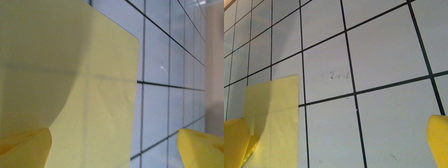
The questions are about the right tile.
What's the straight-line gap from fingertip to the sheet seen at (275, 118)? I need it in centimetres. approx. 29.2 centimeters
